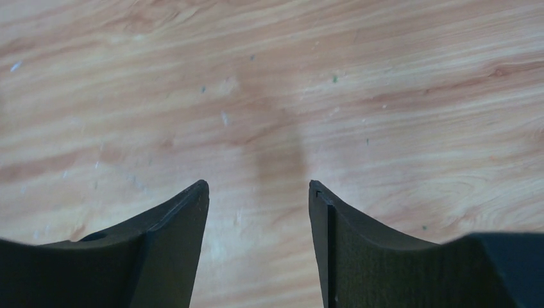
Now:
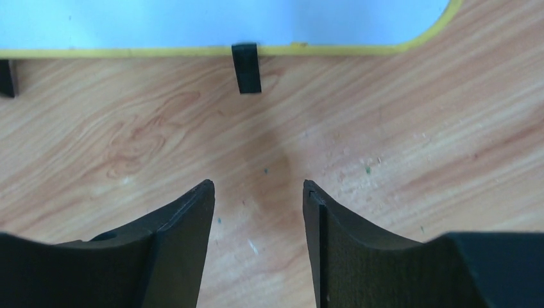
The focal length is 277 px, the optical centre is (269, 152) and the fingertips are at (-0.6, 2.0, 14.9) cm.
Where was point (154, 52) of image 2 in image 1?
out of view
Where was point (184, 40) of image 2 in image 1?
out of view
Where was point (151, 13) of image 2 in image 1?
out of view
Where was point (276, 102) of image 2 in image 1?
[276, 4]
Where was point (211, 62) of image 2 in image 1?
out of view
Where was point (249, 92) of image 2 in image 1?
out of view
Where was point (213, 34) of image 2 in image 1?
out of view
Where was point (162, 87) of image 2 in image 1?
out of view
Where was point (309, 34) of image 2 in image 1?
out of view
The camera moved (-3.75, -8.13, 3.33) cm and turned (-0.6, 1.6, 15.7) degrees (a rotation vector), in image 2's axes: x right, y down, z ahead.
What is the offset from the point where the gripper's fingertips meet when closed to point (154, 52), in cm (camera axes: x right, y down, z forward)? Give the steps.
Same point in image 1: out of view, so can't triangulate
Depth ≈ 14.9 cm
Right of the camera = (x - centre x) * depth / focal length = (154 - 269) * 14.9 / 277 = -6.2 cm
Down from the camera = (y - centre y) * depth / focal length = (52 - 152) * 14.9 / 277 = -5.4 cm
Offset = (right, down, depth) - fingertips = (-6.2, -5.4, 14.9) - (-0.6, 2.0, 14.9) = (-5.6, -7.4, 0.0) cm
Between the fingers? no
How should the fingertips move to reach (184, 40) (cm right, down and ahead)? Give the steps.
Same point in image 1: out of view, so can't triangulate
Depth ≈ 14.3 cm
Right of the camera = (x - centre x) * depth / focal length = (184 - 269) * 14.3 / 277 = -4.4 cm
Down from the camera = (y - centre y) * depth / focal length = (40 - 152) * 14.3 / 277 = -5.8 cm
Offset = (right, down, depth) - fingertips = (-4.4, -5.8, 14.3) - (-0.6, 2.0, 14.9) = (-3.8, -7.8, -0.6) cm
Between the fingers? no
